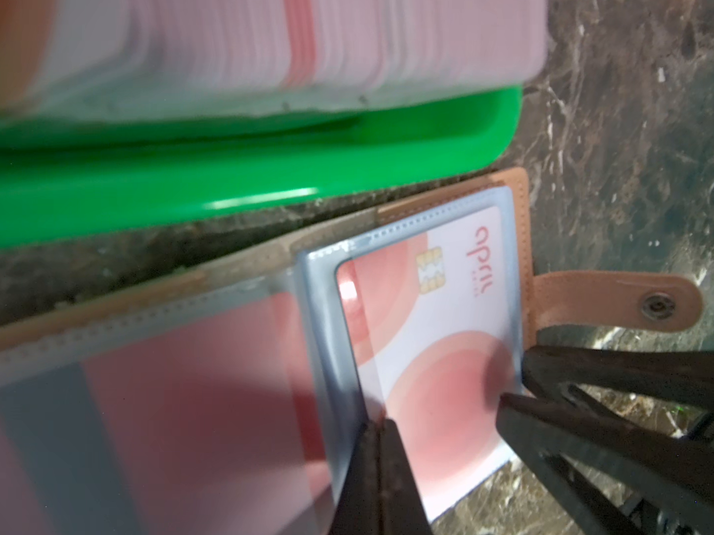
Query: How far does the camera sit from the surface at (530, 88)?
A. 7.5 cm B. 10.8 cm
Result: B
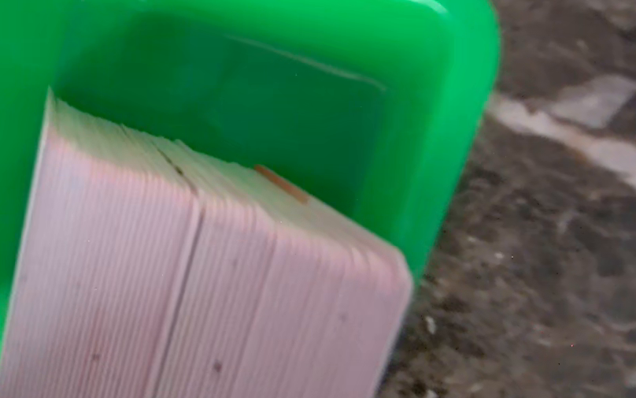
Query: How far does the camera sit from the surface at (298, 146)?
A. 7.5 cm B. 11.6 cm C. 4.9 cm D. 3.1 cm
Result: B
